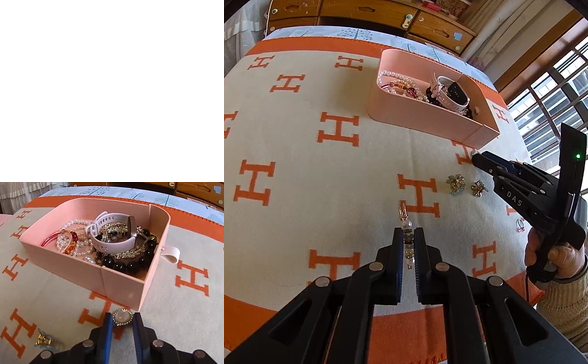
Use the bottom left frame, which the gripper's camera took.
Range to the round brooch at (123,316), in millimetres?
Approximately 126 millimeters

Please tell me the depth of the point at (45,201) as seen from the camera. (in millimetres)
Approximately 365 millimeters

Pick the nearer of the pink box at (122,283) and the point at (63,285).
The pink box at (122,283)

